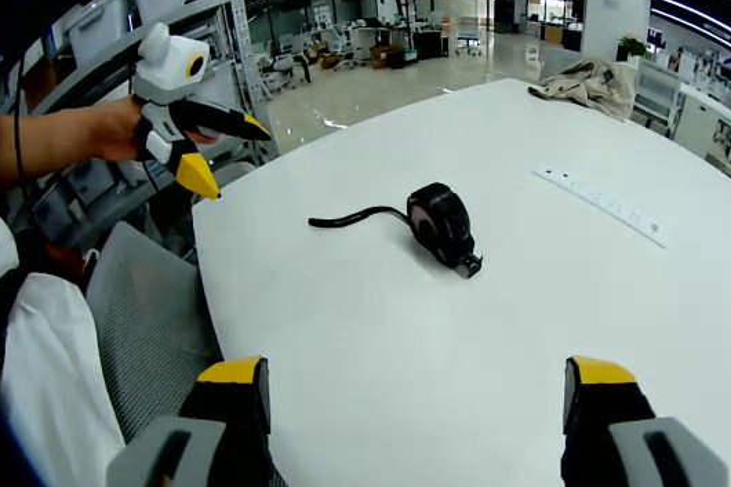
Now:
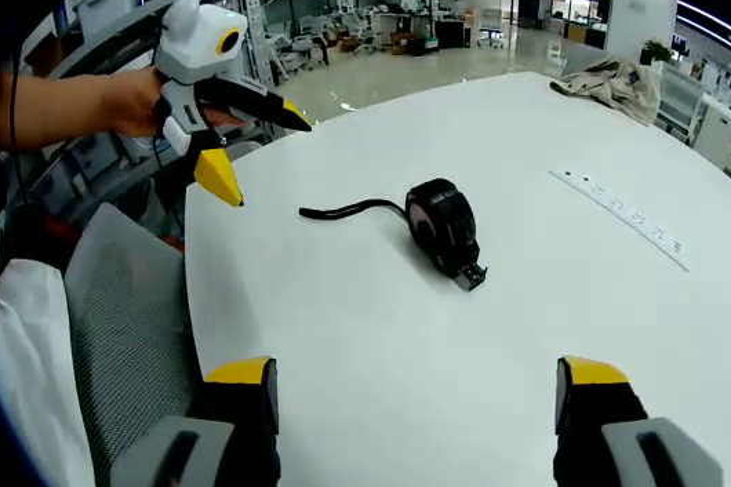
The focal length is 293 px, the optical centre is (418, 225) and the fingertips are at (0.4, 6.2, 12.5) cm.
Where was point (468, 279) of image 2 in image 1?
[466, 268]
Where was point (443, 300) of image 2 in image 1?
[444, 294]
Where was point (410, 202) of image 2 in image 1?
[411, 204]
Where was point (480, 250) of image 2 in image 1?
[475, 243]
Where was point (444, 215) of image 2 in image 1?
[443, 213]
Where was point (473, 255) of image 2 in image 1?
[470, 247]
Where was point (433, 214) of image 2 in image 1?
[433, 213]
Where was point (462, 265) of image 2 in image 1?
[461, 256]
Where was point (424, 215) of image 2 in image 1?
[425, 215]
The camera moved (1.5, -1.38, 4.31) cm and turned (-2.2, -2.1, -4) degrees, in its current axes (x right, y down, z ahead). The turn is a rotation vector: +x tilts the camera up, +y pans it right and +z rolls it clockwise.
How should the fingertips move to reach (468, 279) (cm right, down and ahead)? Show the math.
In image 1: (466, 268)
Lens distortion: small
Corrected for the turn = (466, 268) rotated by (2.2, 2.1, 4) degrees = (474, 260)
Parallax in y = 260 - 279 = -19 px
Pixels from centre = 260 - 225 = 35 px
Depth = (focal length * move down - pixels from centre * move ahead) / parallax = (293 * (-1.38) - 35 * 4.31) / (-19) = (-404.34 - 150.85) / (-19) = -555.19 / (-19) = 29.2 cm
Right of the camera ~ 5.1 cm
Down from the camera ~ 5.6 cm
From the fingertips = (right, down, depth) - fingertips = (5.1, 5.6, 29.2) - (0.4, 6.2, 12.5) = (4.7, -0.6, 16.7) cm
Between the fingers? no
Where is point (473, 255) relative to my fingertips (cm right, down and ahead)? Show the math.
In image 1: (470, 247)
Lens distortion: small
Corrected for the turn = (470, 247) rotated by (2.2, 2.1, 4) degrees = (480, 240)
Parallax in y = 240 - 255 = -15 px
Pixels from centre = 240 - 225 = 15 px
Depth = (focal length * move down - pixels from centre * move ahead) / parallax = (293 * (-1.38) - 15 * 4.31) / (-15) = (-404.34 - 64.65) / (-15) = -468.99 / (-15) = 31.3 cm
Right of the camera ~ 6.0 cm
Down from the camera ~ 3.4 cm
From the fingertips = (right, down, depth) - fingertips = (6.0, 3.4, 31.3) - (0.4, 6.2, 12.5) = (5.6, -2.8, 18.8) cm
Between the fingers? no
